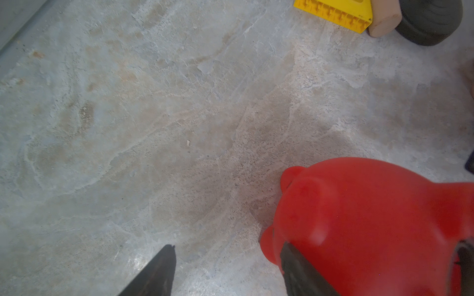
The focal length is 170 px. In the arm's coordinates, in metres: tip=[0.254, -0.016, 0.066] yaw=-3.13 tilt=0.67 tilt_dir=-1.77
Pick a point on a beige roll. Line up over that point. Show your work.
Beige roll: at (392, 17)
Where the gripper would land: (219, 227)
Error right in the image ≈ 0.195 m
Error up in the image ≈ 0.214 m
Image right, in the arm's axes = (cos(yaw), sin(yaw)) = (cos(-3.13), sin(-3.13)) = (-1.000, -0.012)
Image up, in the arm's axes = (-sin(yaw), cos(yaw)) = (0.012, -1.000)
Move = error right · image right + error up · image up = 0.195 · (-1.000, -0.012) + 0.214 · (0.012, -1.000) = (-0.192, -0.216) m
Goal = tip + move = (0.254, -0.016) + (-0.192, -0.216) = (0.062, -0.232) m
Length of the move = √((-0.192)² + (-0.216)²) = 0.289 m
Lined up before the move (within 0.02 m)? 0.289 ≥ 0.02, so no
